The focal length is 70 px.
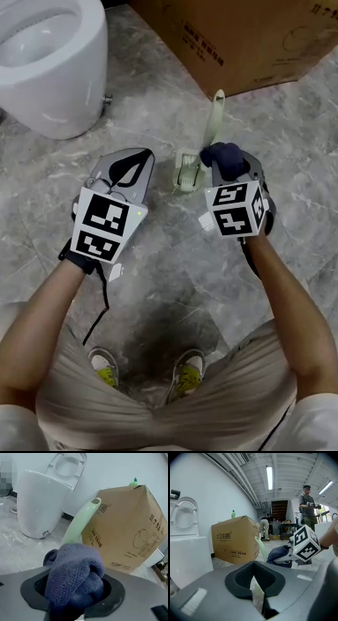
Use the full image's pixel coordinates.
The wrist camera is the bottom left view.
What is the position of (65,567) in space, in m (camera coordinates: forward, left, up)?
(0.067, 0.017, -0.030)

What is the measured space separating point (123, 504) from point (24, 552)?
0.668 m

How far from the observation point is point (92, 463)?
70.0cm

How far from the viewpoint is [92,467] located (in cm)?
73.4

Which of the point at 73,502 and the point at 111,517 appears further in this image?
the point at 73,502

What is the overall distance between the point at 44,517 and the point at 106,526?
416mm

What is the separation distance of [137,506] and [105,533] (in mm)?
255

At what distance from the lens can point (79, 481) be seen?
823 mm

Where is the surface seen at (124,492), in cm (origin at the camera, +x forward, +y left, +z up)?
(39.9, -28.1, 28.5)

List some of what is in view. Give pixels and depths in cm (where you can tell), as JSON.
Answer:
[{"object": "cloth", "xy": [73, 572], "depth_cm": 6.4}, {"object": "handle", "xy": [78, 523]}]

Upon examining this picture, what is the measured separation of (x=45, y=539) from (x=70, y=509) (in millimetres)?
685

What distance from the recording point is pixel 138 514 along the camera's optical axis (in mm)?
338

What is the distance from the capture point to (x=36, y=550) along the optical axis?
398 millimetres

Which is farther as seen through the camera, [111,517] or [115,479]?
[115,479]

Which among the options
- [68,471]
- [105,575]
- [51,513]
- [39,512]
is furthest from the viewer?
[68,471]

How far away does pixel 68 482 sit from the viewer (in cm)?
59.1

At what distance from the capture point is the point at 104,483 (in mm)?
871

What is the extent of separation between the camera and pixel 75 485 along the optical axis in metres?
0.615
